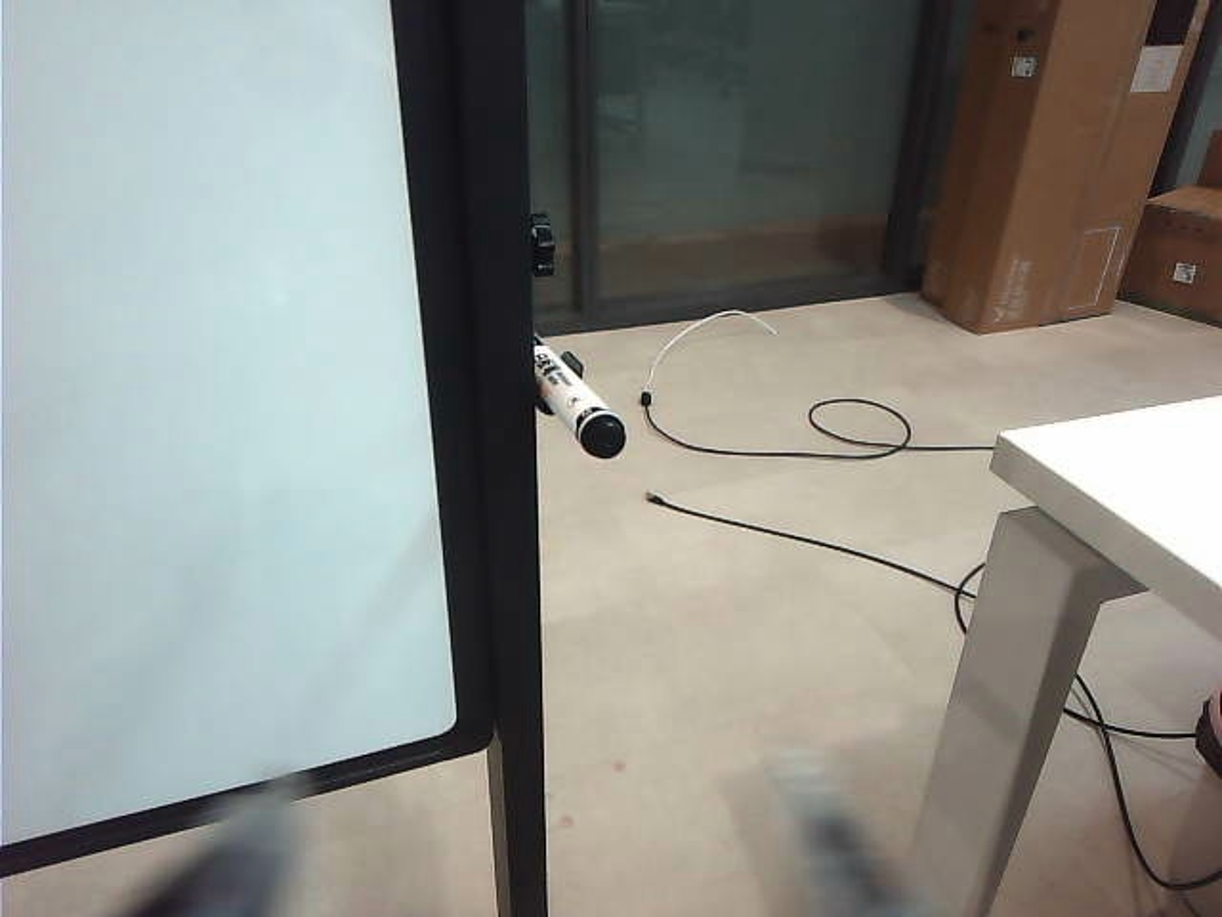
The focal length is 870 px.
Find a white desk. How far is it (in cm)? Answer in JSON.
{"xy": [1117, 480], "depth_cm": 44.7}
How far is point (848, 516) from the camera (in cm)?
181.9
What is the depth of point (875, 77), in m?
2.600
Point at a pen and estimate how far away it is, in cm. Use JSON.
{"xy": [577, 402], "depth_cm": 28.7}
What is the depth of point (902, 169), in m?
2.783
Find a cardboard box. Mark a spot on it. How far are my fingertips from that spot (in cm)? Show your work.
Where the fingertips would meet: pixel (540, 794), depth ~ 9.6 cm
Cardboard box: pixel (1051, 161), depth ~ 250.4 cm
Ahead = object depth - fingertip depth = 250.4 - 9.6 = 240.8 cm
Right of the fingertips ~ 124.0 cm
Down from the fingertips ~ -88.2 cm
Straight-line distance = sqrt(ahead**2 + right**2 + down**2) = sqrt(240.8**2 + 124.0**2 + (-88.2)**2) = 284.9 cm
